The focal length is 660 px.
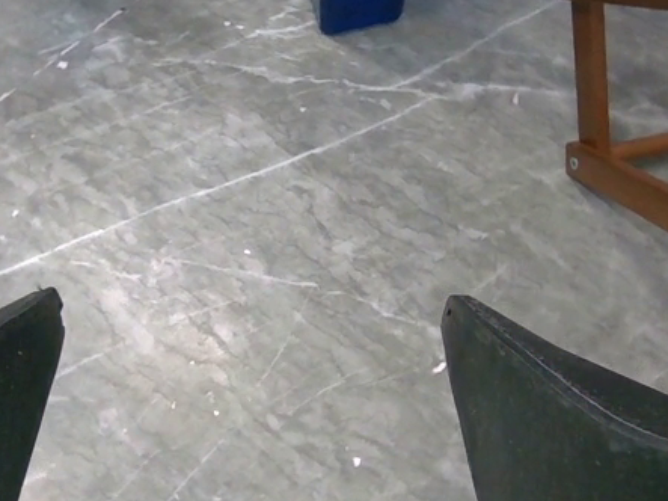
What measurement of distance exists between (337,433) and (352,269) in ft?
0.31

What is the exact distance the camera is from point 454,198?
0.41 metres

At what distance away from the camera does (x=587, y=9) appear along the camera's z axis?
36.6cm

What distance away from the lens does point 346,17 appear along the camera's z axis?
0.45m

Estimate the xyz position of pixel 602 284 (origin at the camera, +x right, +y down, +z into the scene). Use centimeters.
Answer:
(15.2, 1.9, 38.8)

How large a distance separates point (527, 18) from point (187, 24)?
0.24 meters

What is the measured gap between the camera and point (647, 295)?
386 mm

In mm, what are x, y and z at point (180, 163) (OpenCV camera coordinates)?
(-101, -56, 418)

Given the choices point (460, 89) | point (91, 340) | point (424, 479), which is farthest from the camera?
point (460, 89)

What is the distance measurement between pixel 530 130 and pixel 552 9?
10.4 cm

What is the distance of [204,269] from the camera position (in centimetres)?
38.9

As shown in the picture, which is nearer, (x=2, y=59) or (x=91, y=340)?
(x=91, y=340)

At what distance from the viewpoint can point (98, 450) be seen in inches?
13.73

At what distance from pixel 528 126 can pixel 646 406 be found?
367 millimetres

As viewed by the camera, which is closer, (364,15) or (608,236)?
(608,236)

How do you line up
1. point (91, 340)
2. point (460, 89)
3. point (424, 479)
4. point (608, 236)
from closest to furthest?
point (424, 479)
point (91, 340)
point (608, 236)
point (460, 89)

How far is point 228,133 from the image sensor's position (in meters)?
0.43

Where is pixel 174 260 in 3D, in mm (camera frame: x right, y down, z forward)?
(-98, 6, 392)

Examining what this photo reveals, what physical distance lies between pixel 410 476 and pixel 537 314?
0.377ft

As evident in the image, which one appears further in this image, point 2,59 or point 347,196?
point 2,59

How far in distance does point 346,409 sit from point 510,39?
27.5 centimetres

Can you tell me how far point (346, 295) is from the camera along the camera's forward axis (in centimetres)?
38.4

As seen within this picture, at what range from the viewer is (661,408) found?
86 millimetres
